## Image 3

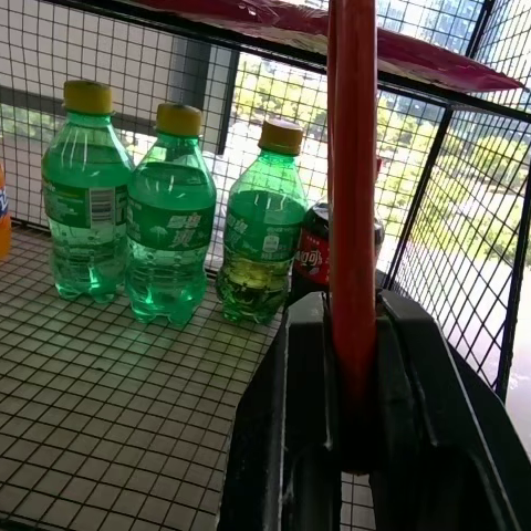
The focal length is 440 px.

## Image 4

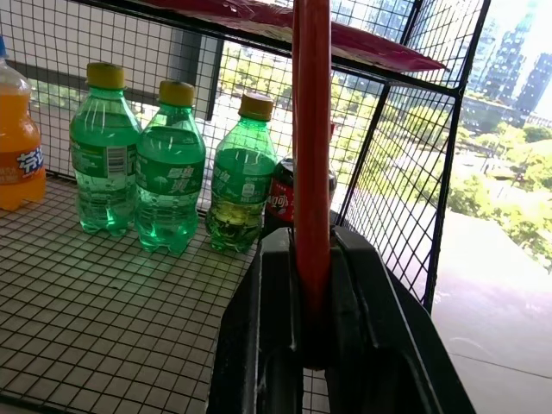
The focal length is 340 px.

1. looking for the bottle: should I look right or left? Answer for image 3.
Left
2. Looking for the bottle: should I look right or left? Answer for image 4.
Left
